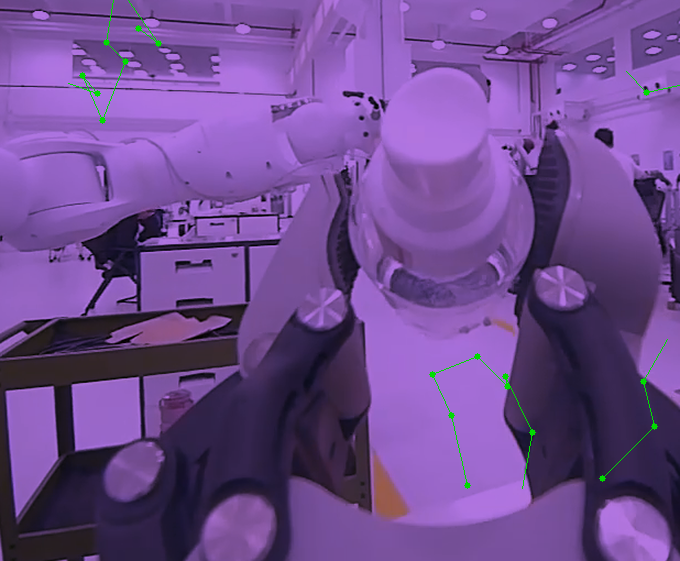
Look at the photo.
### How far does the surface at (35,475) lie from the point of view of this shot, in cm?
The image puts the surface at (35,475) at a depth of 231 centimeters.

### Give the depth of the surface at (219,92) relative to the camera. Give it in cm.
The distance between the camera and the surface at (219,92) comes out to 724 centimeters.

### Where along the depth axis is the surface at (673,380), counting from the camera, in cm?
The surface at (673,380) appears at a camera distance of 226 centimeters.

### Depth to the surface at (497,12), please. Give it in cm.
The distance between the camera and the surface at (497,12) comes out to 597 centimeters.

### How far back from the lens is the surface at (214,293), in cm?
The distance between the lens and the surface at (214,293) is 203 centimeters.

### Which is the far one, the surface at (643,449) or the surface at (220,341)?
Out of the surface at (643,449) and the surface at (220,341), the one further from the camera is the surface at (220,341).

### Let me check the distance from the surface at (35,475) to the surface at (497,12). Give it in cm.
Measured in 3D, the distance from the surface at (35,475) to the surface at (497,12) is 621 centimeters.

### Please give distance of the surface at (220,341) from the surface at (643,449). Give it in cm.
Going straight from the surface at (220,341) to the surface at (643,449) covers 105 centimeters.

